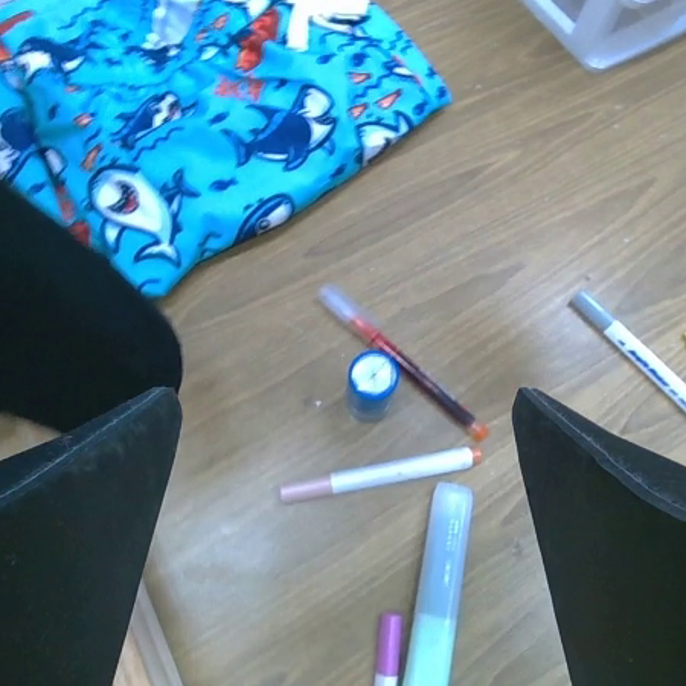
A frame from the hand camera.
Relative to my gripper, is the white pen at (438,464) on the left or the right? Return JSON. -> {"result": "right"}
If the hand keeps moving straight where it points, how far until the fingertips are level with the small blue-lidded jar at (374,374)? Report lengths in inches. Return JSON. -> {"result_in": 4.2}
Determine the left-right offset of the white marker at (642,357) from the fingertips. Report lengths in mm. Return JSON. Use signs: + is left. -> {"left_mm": -187}
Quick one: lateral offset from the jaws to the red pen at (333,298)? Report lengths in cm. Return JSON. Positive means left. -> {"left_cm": 1.8}
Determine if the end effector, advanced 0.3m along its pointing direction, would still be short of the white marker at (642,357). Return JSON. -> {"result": false}
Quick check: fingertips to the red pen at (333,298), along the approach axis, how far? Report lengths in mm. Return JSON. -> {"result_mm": 188}
